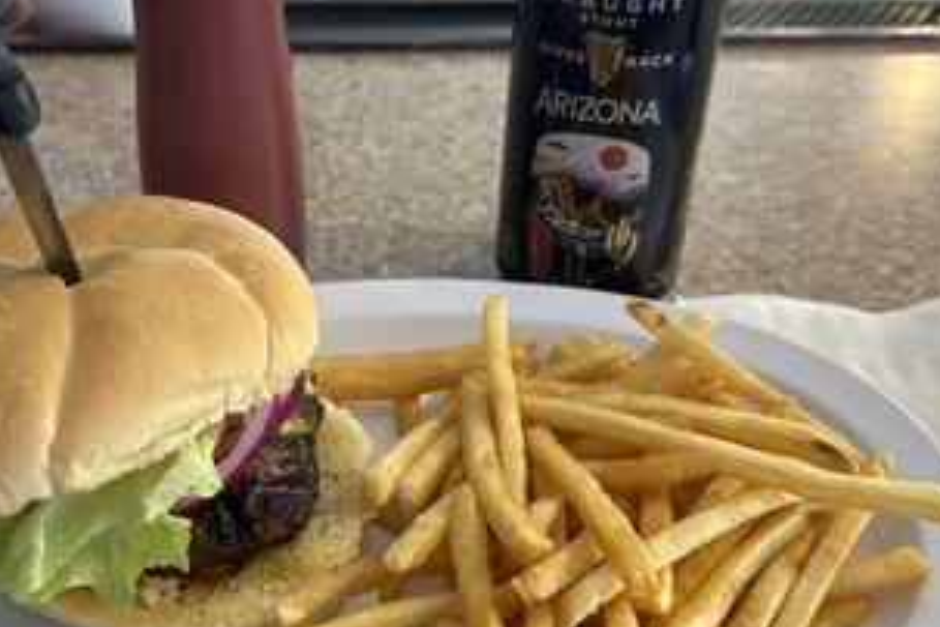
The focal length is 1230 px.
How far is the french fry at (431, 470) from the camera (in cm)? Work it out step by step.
Opposite edges: (456, 430), (400, 517)
Actual size ≈ 2.8 cm
Size in pixels = √((456 - 400)² + (517 - 430)²) = 103 px
Depth = focal length · actual size / size in pixels = 1230 · 2.8 / 103 = 33.4 cm
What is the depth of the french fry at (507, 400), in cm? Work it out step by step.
Opposite edges: (492, 297), (518, 502)
Actual size ≈ 5.7 cm
Size in pixels = √((518 - 492)² + (502 - 297)²) = 207 px
Depth = focal length · actual size / size in pixels = 1230 · 5.7 / 207 = 33.9 cm
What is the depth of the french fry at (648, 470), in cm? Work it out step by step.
Opposite edges: (580, 461), (717, 471)
Actual size ≈ 3.6 cm
Size in pixels = √((717 - 580)² + (471 - 461)²) = 137 px
Depth = focal length · actual size / size in pixels = 1230 · 3.6 / 137 = 32.3 cm
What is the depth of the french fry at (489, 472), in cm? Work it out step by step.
Opposite edges: (456, 392), (534, 562)
Actual size ≈ 4.7 cm
Size in pixels = √((534 - 456)² + (562 - 392)²) = 187 px
Depth = focal length · actual size / size in pixels = 1230 · 4.7 / 187 = 30.9 cm
